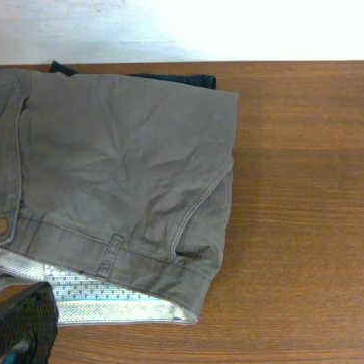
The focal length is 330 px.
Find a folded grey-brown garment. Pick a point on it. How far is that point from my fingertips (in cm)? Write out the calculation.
Where the fingertips would meet: at (214, 299), depth: about 9.5 cm
Folded grey-brown garment: at (104, 161), depth: about 35.1 cm
Ahead = object depth - fingertip depth = 35.1 - 9.5 = 25.6 cm
Right of the fingertips: about -12.0 cm
Down from the fingertips: about -5.7 cm
Distance = sqrt(ahead^2 + right^2 + down^2) = sqrt(25.6^2 + (-12.0)^2 + (-5.7)^2) = 28.8 cm
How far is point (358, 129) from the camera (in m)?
0.448
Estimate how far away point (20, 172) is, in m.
0.344
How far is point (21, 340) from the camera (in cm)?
7.9
